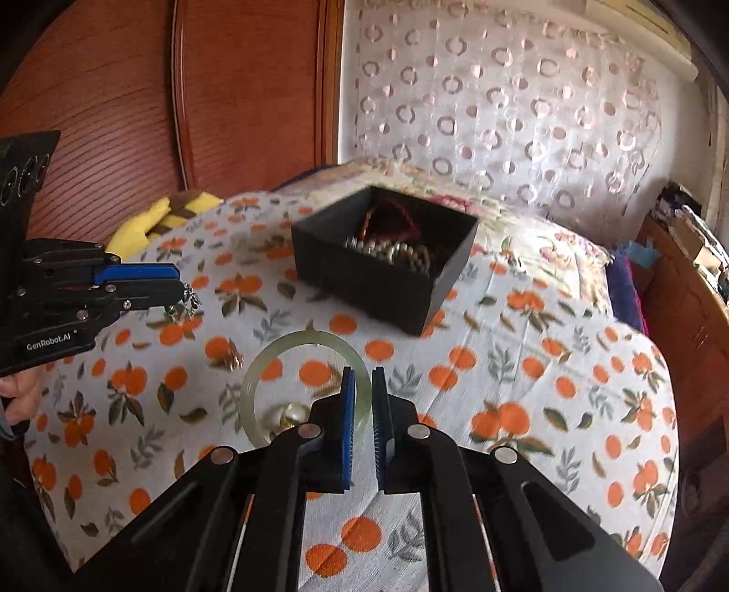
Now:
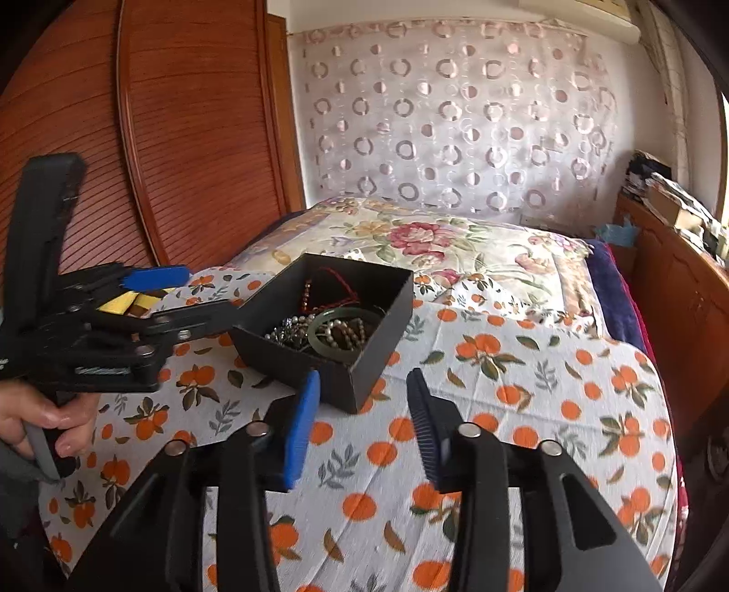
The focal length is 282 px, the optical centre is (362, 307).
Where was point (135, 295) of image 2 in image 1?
[163, 214]
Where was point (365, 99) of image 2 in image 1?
[415, 70]
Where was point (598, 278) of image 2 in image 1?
[614, 288]
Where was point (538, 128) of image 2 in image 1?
[581, 133]
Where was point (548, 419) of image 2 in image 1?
[583, 377]
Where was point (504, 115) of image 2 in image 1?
[550, 113]
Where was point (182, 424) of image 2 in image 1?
[219, 331]
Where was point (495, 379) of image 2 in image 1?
[540, 331]
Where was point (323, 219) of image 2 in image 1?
[358, 175]
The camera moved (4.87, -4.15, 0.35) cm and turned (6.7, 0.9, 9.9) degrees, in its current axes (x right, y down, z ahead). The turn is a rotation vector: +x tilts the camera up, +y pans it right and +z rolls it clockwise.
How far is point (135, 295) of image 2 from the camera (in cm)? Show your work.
In image 1: (163, 214)
Lens distortion: too large to triangulate
Depth by eye: about 47.4 cm
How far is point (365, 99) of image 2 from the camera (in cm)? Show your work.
In image 1: (415, 70)
Lens distortion: too large to triangulate
Depth by eye: about 161.0 cm
